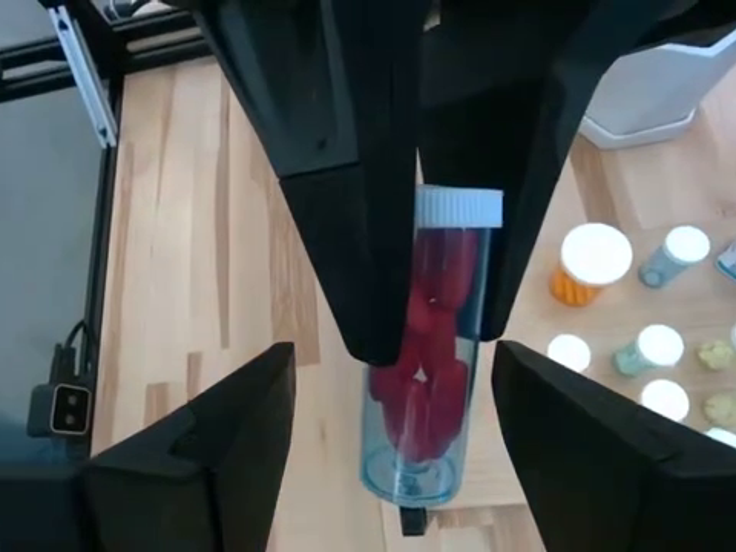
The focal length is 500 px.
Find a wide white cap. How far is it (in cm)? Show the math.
Pixel: (597, 250)
Edge pixels: (561, 255), (632, 255)
Span in the image = 632 - 561 = 71 px
True span ≈ 4.6 cm
Distance from the camera = focal length * true span / span in the image = 500 * 4.6 / 71 = 32.4 cm
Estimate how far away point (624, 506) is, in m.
0.062
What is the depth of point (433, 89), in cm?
11.6
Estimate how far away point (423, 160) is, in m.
0.118
